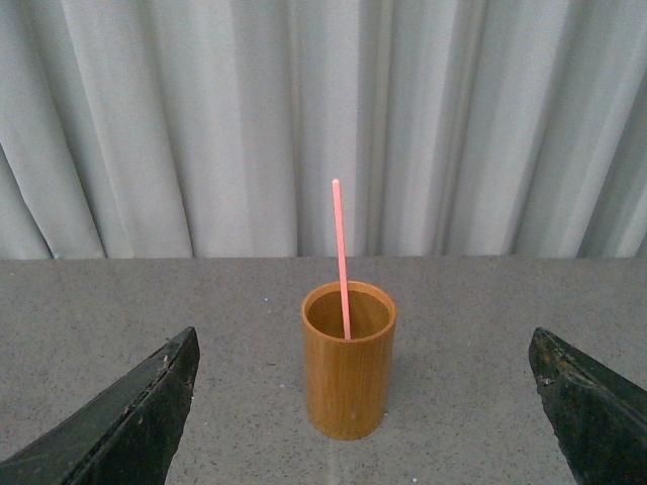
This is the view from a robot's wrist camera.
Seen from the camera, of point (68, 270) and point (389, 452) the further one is point (68, 270).
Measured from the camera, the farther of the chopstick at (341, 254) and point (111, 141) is point (111, 141).
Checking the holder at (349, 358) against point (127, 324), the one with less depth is the holder at (349, 358).
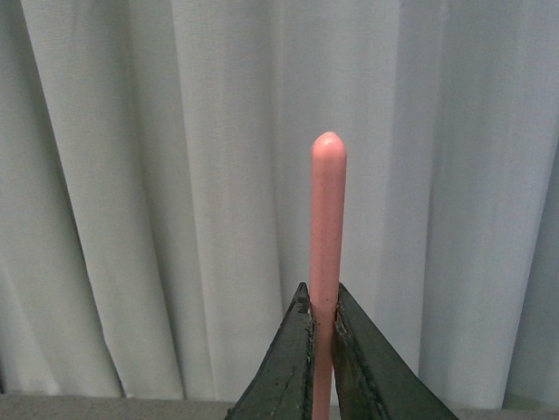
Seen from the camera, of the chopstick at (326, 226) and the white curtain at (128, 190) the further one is the white curtain.
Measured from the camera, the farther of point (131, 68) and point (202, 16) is point (131, 68).
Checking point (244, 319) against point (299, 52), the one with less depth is point (299, 52).
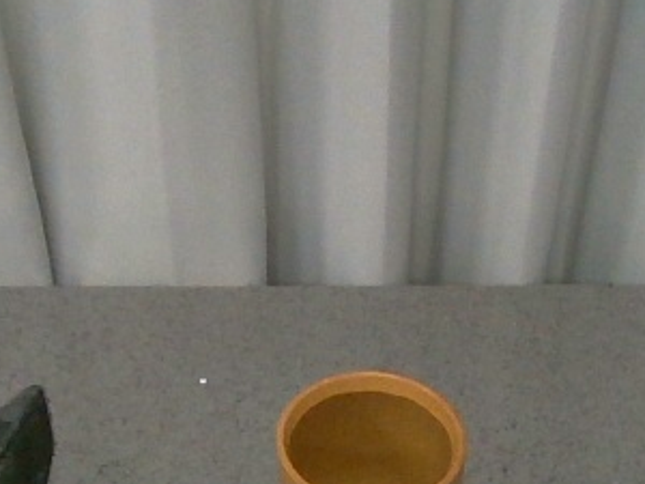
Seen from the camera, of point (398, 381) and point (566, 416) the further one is point (566, 416).
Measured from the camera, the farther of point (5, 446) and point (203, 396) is point (203, 396).
